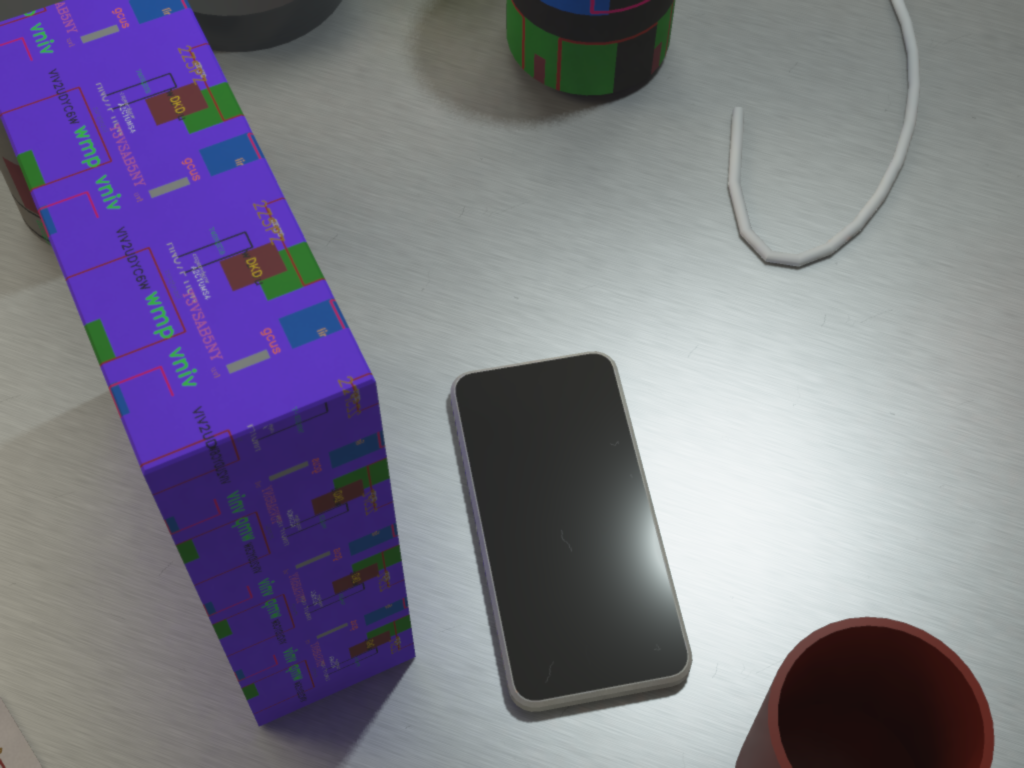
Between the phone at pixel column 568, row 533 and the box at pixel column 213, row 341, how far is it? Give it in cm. The distance of the box at pixel column 213, row 341 from the phone at pixel column 568, row 533 is about 22.5 cm.
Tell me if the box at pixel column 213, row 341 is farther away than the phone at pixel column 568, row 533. No
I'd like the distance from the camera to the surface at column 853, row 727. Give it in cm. From where the picture was taken, the surface at column 853, row 727 is about 55.6 cm away.
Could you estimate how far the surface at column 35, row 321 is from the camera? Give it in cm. The depth of the surface at column 35, row 321 is 64.2 cm.
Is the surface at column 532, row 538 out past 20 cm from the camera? Yes
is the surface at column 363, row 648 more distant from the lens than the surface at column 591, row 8 No
